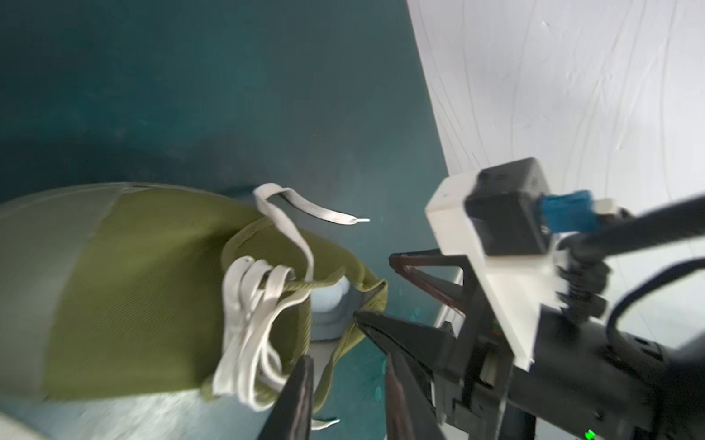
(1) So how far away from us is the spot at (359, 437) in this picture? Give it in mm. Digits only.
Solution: 346
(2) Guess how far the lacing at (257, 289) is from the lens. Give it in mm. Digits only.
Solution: 149
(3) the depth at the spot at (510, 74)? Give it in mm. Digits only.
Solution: 449
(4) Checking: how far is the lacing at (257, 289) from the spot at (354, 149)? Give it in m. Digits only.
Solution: 0.216
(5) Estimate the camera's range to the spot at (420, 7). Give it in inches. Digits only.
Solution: 17.9
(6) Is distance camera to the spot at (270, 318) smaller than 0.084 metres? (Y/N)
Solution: N.
